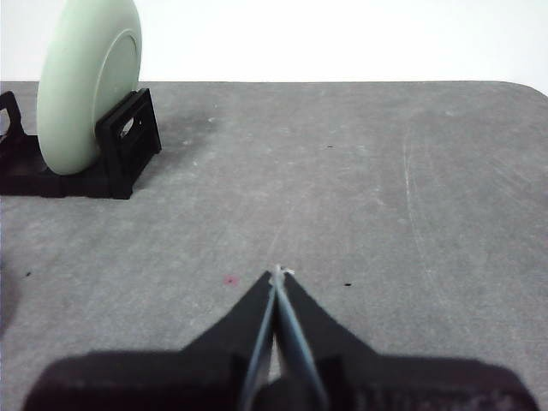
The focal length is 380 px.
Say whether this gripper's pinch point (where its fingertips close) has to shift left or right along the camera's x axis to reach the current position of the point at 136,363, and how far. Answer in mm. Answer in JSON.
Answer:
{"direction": "left", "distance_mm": 20}

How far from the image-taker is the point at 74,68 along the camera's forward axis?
30.5 centimetres

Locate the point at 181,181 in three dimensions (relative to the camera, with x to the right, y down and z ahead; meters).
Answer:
(-0.108, -0.025, 0.420)

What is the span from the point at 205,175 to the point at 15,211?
0.605ft

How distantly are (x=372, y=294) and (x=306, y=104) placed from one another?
0.405 metres

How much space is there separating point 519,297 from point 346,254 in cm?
12.5

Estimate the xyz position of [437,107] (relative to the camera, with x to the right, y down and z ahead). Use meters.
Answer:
(0.239, -0.148, 0.593)

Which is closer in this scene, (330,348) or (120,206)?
(330,348)

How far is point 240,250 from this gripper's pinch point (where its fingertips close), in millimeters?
192

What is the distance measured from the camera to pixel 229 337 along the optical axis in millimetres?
84

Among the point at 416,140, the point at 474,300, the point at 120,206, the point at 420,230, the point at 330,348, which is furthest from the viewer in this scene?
the point at 416,140

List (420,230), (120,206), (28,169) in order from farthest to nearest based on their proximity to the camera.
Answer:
1. (28,169)
2. (120,206)
3. (420,230)

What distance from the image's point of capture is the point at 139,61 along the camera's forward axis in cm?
43.6

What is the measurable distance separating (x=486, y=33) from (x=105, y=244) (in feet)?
2.201

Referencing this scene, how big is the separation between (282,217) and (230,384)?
1.002 feet

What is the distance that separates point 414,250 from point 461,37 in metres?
0.505

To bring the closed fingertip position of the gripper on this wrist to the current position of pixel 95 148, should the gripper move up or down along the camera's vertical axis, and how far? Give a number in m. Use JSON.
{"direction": "up", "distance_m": 0.079}

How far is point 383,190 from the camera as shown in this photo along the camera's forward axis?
397mm

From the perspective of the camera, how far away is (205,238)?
336 mm

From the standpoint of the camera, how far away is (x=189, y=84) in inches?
27.79

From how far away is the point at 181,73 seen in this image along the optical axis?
712mm

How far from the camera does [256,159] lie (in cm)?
45.9

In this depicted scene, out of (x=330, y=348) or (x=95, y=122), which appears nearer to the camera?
(x=330, y=348)

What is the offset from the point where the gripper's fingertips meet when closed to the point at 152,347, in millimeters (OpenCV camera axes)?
(-81, 65, 112)

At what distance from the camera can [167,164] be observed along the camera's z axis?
45.1cm

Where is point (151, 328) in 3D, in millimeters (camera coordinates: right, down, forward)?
(-86, 83, 258)

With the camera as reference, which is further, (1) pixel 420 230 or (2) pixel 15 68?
(2) pixel 15 68
